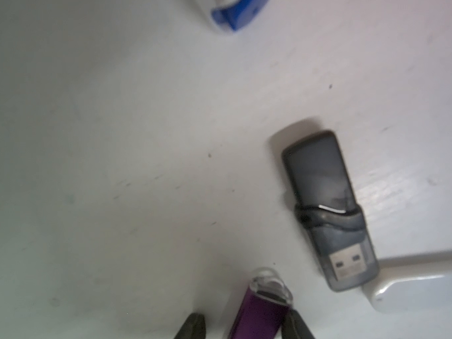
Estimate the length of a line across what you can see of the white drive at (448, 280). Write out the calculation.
Actual span ≈ 1.7 cm
Endpoints: (446, 260), (451, 306)
Apparent span = √((451 - 446)² + (306 - 260)²) = 46 px
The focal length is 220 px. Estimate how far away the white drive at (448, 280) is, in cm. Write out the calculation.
Depth = focal length · actual span / apparent span = 220 · 1.7 / 46 = 8.1 cm
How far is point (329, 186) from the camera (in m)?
0.069
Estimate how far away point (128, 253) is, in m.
0.084
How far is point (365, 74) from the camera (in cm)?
6.4
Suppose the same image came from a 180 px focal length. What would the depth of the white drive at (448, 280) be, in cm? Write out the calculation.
Depth = focal length · actual span / apparent span = 180 · 1.7 / 46 = 6.7 cm
